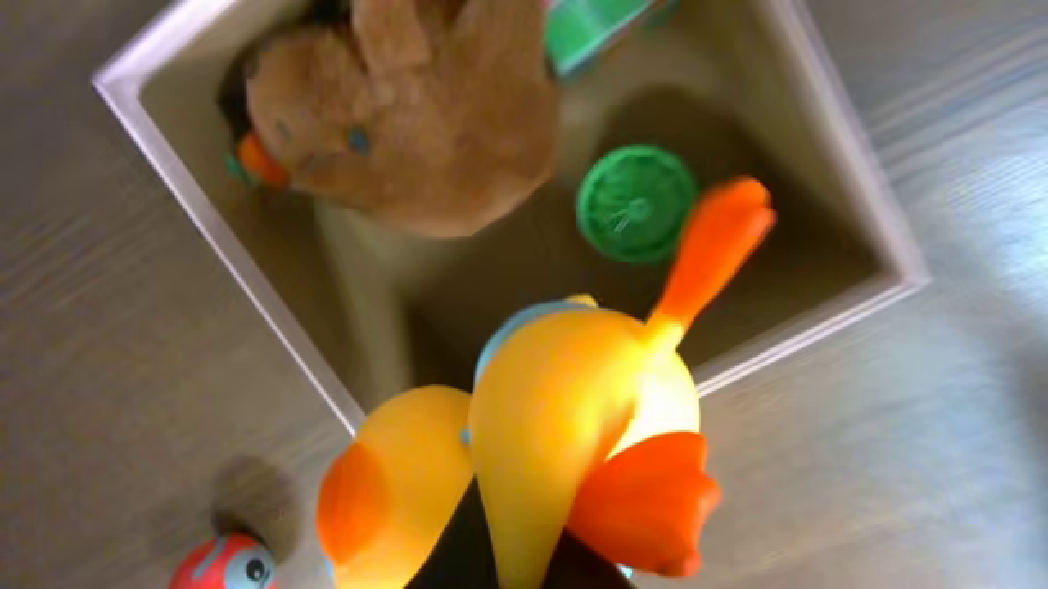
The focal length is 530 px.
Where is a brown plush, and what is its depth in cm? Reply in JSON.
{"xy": [423, 79], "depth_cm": 17.2}
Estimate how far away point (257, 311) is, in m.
0.301
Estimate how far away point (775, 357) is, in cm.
16.2
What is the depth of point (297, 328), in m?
0.189
